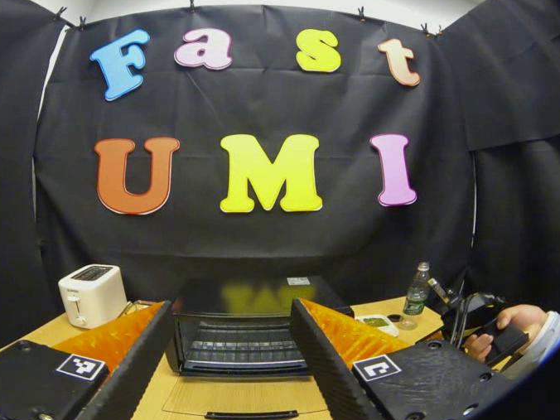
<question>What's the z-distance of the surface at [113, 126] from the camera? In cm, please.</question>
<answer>That's 75.1 cm.</answer>
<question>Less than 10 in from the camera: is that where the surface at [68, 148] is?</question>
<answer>no</answer>
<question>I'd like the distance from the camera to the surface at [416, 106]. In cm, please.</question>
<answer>Approximately 87.2 cm.</answer>
